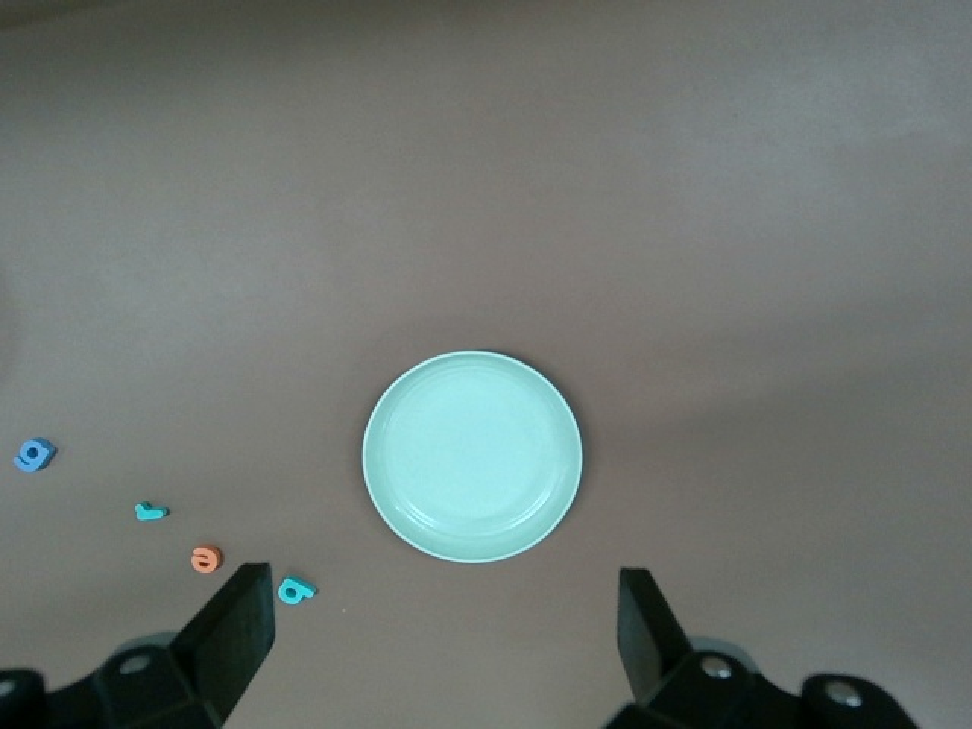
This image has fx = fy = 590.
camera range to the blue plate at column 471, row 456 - 551 mm
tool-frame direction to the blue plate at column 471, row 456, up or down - down
